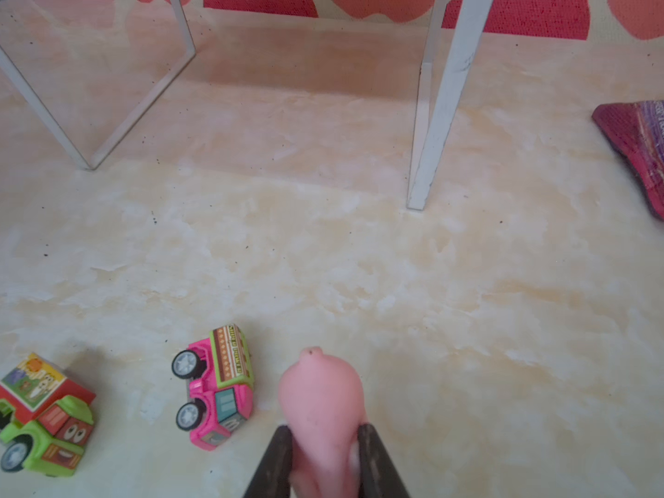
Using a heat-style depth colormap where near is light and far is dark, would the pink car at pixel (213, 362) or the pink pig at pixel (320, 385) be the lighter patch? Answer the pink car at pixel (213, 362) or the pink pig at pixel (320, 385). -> the pink pig
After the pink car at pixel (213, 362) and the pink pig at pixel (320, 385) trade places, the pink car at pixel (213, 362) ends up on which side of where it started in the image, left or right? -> right
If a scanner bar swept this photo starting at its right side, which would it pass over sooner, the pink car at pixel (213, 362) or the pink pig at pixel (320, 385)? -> the pink pig
